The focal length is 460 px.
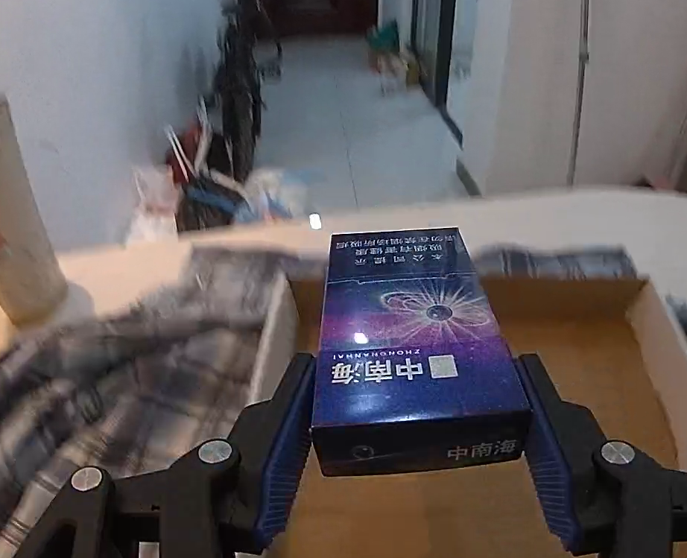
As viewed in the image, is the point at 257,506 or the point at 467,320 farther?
the point at 467,320

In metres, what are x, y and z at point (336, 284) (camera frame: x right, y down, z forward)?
(-0.002, 0.002, 0.145)

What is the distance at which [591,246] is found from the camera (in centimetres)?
36.7

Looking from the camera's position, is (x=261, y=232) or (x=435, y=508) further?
(x=261, y=232)

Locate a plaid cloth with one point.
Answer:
[43, 457]

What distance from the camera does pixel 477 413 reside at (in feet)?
0.307

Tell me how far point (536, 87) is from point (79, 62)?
4.660 ft

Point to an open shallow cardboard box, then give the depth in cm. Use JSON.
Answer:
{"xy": [609, 398], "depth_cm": 24.0}

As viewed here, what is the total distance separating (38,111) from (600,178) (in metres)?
1.879

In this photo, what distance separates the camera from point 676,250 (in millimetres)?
354

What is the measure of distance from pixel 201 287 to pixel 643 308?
323mm

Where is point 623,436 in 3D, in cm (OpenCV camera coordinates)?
(15.9, 9.7, 22.1)

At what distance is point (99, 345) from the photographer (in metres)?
0.248

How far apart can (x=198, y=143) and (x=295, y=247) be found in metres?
1.270

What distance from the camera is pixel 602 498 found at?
0.062m

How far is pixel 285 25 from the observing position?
11.518 ft

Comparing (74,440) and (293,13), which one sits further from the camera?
(293,13)

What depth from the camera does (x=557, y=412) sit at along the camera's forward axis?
0.085m

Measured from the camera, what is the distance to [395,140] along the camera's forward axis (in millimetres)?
2167
